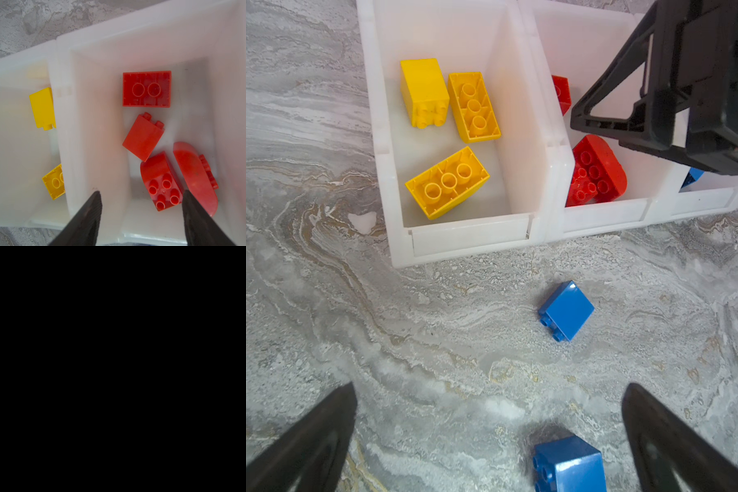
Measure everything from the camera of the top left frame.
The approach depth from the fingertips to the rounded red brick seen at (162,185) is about 3.4 centimeters.
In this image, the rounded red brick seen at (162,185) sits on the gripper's right.
